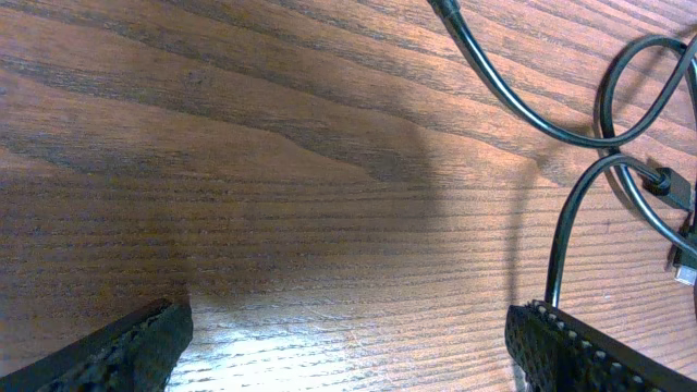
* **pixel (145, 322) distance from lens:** 8 cm
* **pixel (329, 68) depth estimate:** 11 cm
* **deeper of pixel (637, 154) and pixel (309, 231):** Pixel (637, 154)
